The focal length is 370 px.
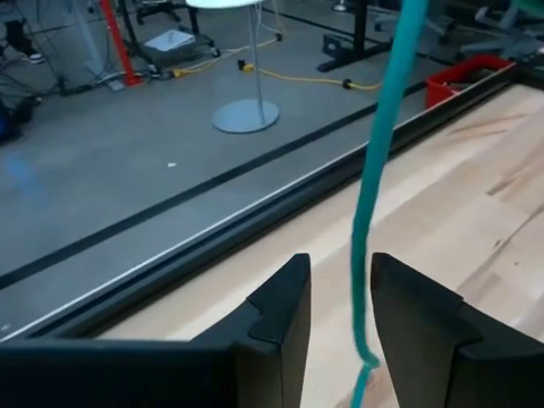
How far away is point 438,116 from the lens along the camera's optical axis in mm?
434

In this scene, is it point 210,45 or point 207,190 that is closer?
point 207,190

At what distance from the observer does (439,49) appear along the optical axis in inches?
112.12

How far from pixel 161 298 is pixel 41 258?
4.659ft

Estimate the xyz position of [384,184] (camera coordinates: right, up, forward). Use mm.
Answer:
(114, 20, 361)

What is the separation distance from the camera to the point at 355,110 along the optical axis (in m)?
2.187

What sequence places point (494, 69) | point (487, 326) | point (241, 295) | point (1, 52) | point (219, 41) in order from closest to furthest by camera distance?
point (487, 326) → point (241, 295) → point (494, 69) → point (1, 52) → point (219, 41)

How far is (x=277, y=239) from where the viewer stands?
317 mm

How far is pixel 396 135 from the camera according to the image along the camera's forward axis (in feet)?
1.322

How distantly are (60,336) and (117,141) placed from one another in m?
2.037

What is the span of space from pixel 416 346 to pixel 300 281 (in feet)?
0.090

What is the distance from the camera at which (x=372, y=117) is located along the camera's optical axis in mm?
2107

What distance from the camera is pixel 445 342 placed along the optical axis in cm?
5.7

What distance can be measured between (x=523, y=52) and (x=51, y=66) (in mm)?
3419

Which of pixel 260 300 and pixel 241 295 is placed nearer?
pixel 260 300

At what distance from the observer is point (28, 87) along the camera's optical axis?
8.902 ft

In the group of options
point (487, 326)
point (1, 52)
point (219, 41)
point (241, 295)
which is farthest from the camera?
point (219, 41)

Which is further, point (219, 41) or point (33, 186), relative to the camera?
point (219, 41)

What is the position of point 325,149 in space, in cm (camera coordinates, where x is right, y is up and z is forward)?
(28.2, 28.4, 188.9)

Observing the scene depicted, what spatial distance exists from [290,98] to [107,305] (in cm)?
226.6

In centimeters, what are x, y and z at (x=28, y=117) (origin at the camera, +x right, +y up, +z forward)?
(-153.7, 55.1, 242.5)

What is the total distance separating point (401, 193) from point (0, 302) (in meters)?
1.466

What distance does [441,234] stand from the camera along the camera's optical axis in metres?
0.305
